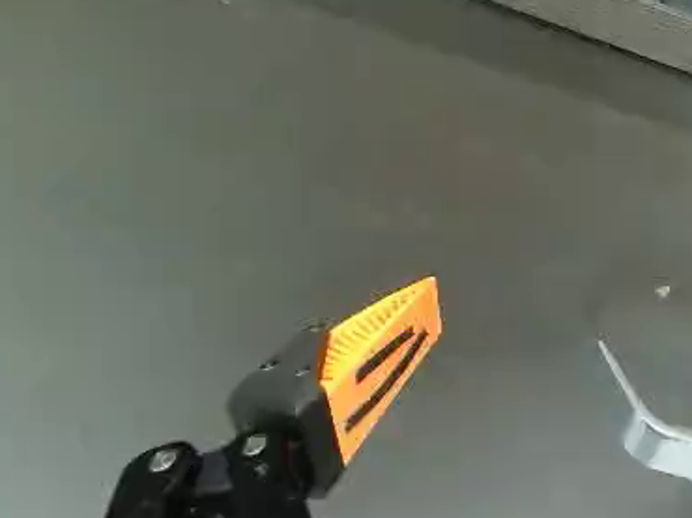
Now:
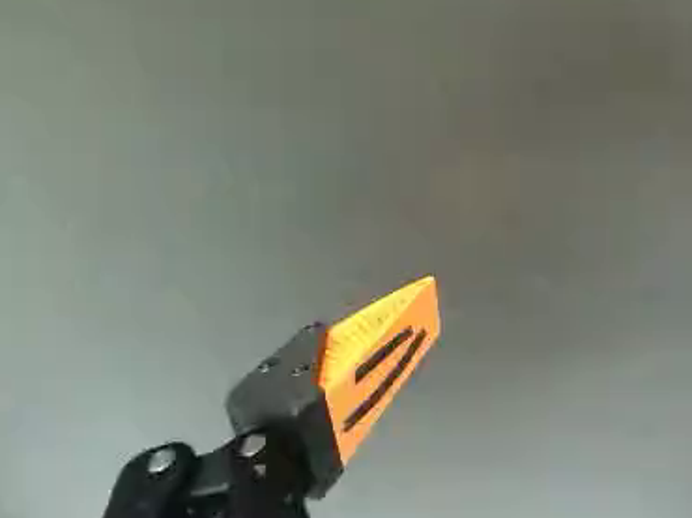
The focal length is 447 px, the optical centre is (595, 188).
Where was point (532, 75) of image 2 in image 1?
[439, 262]
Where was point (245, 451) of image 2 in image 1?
on the gripper
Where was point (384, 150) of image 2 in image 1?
[329, 304]
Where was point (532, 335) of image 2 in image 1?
[433, 436]
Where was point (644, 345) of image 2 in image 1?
[521, 441]
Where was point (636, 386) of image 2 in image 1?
[516, 474]
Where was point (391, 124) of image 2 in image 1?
[337, 288]
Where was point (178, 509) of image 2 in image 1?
on the gripper
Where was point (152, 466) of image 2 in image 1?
on the gripper
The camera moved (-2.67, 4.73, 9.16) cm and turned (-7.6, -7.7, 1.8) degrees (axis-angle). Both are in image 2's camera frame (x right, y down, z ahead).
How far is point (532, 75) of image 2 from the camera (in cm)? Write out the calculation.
Same point in image 1: (439, 262)
Lens distortion: small
Without the rotation = (439, 262) rotated by (7.6, 7.7, -1.8) degrees = (507, 204)
Shift in y = 204 - 75 = 129 px
Pixels from centre = 204 - 188 = 16 px
Depth = (focal length * move down - pixels from centre * move ahead) / shift = (447 * 4.73 - 16 * 9.16) / 129 = (2114.31 - 146.56) / 129 = 1967.75 / 129 = 15.3 cm
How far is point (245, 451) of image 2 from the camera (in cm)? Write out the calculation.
Same point in image 1: it moves with the camera, so can't triangulate
Estimated depth ≈ 10.0 cm
